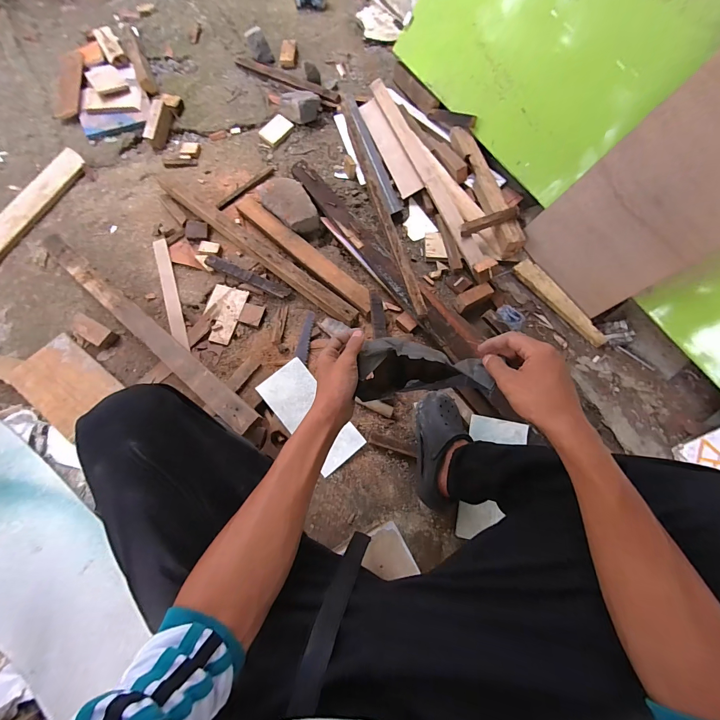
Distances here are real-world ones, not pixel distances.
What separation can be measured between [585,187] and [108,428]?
3.718 feet

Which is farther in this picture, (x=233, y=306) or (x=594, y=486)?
(x=233, y=306)

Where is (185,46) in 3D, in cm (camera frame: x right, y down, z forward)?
(-76.1, -136.7, 145.7)

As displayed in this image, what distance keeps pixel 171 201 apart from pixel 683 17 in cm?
144.3

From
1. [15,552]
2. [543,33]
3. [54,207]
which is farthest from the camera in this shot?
[54,207]

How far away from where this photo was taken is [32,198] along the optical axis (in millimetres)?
1114

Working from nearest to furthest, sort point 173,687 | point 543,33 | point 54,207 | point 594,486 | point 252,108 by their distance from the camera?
1. point 173,687
2. point 594,486
3. point 543,33
4. point 54,207
5. point 252,108

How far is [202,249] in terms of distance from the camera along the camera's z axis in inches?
40.29

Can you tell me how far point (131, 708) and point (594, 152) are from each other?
4.494 feet

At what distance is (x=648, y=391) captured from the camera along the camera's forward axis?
916mm

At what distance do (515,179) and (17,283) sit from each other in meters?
1.570

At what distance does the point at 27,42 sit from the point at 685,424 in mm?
2877

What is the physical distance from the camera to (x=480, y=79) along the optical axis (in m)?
1.088

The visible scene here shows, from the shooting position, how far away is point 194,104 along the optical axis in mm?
1326

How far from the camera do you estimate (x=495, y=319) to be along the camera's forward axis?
912mm

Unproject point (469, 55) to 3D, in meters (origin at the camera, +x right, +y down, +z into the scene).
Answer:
(0.359, -1.000, 1.098)

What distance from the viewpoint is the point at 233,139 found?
1.246 m

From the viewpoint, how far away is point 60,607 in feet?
2.284

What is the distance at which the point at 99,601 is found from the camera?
2.303 ft

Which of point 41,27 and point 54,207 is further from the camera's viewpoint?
point 41,27

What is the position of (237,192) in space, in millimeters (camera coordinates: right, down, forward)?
(-419, -572, 1141)

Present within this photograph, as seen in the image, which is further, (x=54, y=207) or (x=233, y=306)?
(x=54, y=207)

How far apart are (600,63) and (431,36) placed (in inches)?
23.25
